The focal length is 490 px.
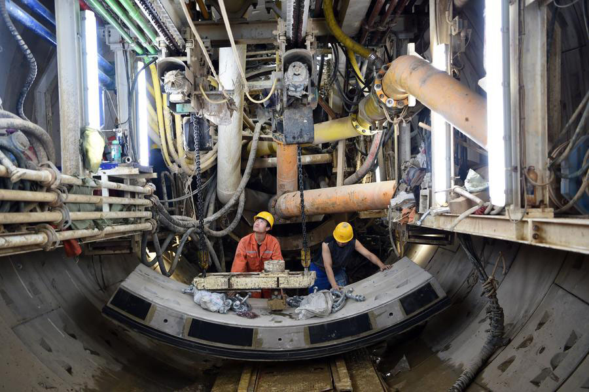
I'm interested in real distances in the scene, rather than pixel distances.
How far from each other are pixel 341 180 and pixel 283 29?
3238 millimetres

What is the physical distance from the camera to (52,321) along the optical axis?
4113 millimetres

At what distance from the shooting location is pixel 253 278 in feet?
15.4

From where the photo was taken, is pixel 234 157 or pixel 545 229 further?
pixel 234 157

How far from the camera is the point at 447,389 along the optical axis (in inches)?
145

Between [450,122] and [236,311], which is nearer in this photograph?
[450,122]

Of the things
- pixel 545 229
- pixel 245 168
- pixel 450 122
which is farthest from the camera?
pixel 245 168

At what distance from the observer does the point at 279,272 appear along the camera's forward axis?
4.89m

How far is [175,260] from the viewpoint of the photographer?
20.0 ft

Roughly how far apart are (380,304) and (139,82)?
3.50m

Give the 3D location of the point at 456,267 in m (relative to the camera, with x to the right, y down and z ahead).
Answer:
(1.85, 0.82, 5.59)

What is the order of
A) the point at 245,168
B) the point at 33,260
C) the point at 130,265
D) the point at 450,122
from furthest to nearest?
the point at 245,168
the point at 130,265
the point at 33,260
the point at 450,122

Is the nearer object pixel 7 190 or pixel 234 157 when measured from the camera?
pixel 7 190

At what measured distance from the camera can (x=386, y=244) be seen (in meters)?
9.98

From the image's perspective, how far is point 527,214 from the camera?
2.41 m

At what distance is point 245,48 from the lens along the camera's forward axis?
5590 mm

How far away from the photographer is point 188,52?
15.0ft

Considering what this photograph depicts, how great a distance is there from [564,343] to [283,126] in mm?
3112

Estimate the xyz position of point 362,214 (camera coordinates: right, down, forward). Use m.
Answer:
(1.06, 0.29, 7.55)

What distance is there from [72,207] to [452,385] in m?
3.00

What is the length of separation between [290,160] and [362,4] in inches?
116

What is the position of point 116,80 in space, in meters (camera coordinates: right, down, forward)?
(-1.94, -1.26, 5.32)

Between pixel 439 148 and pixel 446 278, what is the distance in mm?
2252
